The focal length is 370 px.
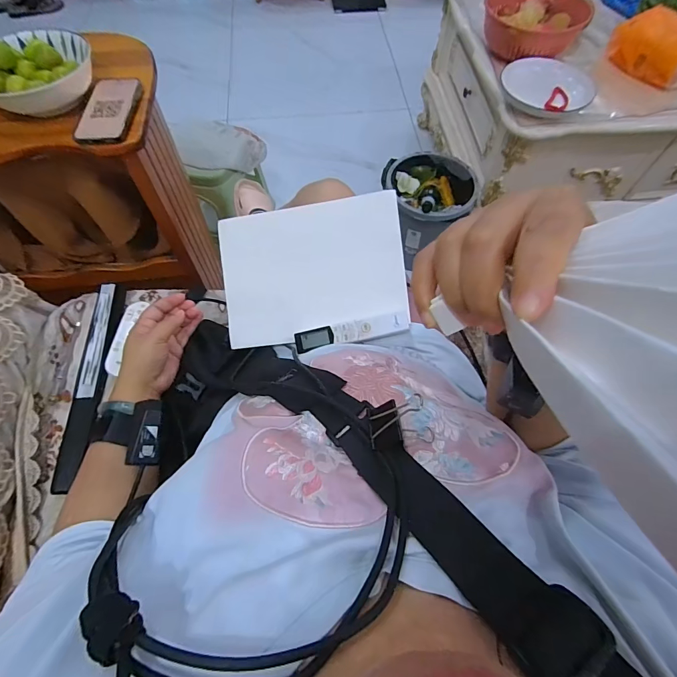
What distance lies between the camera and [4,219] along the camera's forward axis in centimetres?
73.4

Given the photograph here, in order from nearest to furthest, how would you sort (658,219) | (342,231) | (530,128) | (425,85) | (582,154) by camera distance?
(658,219) < (342,231) < (530,128) < (582,154) < (425,85)

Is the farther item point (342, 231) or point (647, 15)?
point (647, 15)

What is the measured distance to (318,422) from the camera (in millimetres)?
330

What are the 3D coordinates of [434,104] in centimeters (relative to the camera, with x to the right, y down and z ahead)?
(37.8, -92.4, 146.4)

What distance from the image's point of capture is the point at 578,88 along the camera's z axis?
865mm

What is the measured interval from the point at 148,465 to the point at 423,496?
1.013 feet

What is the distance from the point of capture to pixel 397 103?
183.5 centimetres

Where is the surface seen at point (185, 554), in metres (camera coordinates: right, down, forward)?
(-0.097, 0.137, 0.237)

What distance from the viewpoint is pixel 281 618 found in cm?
19.2

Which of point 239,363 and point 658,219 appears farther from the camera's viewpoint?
point 239,363

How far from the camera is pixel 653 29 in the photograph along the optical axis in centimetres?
92.8

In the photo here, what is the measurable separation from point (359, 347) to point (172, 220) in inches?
19.42

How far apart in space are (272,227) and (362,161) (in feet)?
4.501

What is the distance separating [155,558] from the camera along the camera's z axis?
0.244 m

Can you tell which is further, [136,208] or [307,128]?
[307,128]

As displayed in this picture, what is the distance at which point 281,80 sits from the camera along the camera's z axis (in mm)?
2082

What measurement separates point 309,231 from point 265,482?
0.363m

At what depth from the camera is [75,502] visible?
0.398 metres

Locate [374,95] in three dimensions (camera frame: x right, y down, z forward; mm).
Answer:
(185, -1254, 1916)

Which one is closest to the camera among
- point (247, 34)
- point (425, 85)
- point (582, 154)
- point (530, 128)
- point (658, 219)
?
point (658, 219)

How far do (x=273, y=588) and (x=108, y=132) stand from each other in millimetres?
669

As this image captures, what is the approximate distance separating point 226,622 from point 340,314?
0.399 meters
